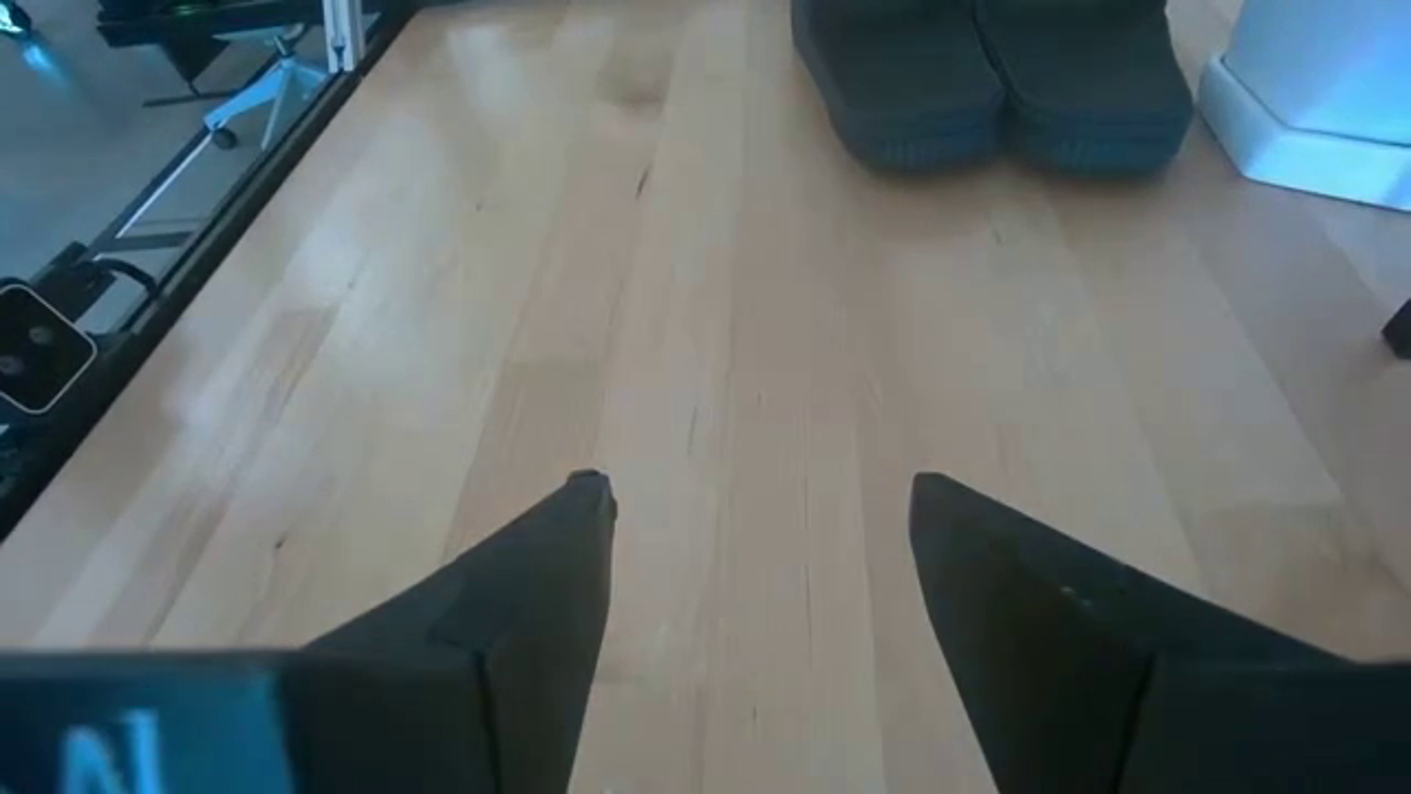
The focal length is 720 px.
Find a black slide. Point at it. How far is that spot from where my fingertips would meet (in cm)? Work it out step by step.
Where the fingertips would meet: at (777, 519), depth ~ 10.9 cm
Black slide: at (889, 51), depth ~ 37.3 cm
Ahead = object depth - fingertip depth = 37.3 - 10.9 = 26.4 cm
Right of the fingertips ~ 8.4 cm
Down from the fingertips ~ -19.8 cm
Distance = sqrt(ahead**2 + right**2 + down**2) = sqrt(26.4**2 + 8.4**2 + (-19.8)**2) = 34.1 cm
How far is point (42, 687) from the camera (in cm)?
3.4
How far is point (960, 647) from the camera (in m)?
0.092
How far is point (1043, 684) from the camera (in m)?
0.074
